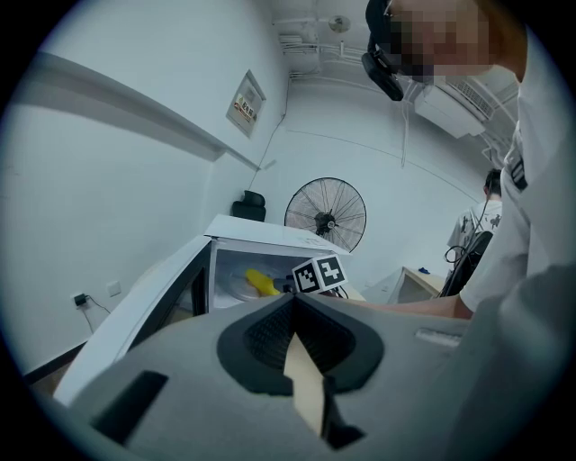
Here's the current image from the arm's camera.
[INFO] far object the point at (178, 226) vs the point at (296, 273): the point at (178, 226)
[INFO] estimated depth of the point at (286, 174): 169 cm
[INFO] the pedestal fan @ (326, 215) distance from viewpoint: 115 cm
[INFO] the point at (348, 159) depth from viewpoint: 152 cm
